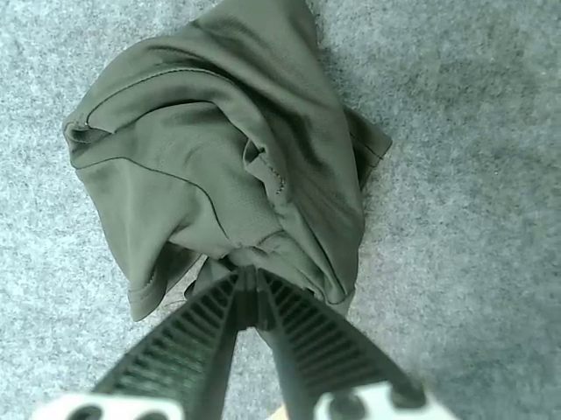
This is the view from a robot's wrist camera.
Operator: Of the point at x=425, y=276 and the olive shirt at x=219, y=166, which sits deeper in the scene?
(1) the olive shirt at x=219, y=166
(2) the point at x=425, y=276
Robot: (2) the point at x=425, y=276
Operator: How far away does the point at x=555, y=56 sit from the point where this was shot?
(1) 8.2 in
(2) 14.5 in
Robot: (1) 8.2 in
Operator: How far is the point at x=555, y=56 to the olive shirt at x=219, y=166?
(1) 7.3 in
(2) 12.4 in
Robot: (1) 7.3 in
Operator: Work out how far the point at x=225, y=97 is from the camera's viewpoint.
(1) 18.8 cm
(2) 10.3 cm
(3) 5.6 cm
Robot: (1) 18.8 cm
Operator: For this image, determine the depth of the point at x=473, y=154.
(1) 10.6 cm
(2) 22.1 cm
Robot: (2) 22.1 cm
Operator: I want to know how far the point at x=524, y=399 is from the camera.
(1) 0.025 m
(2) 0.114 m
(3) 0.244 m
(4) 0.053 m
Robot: (3) 0.244 m
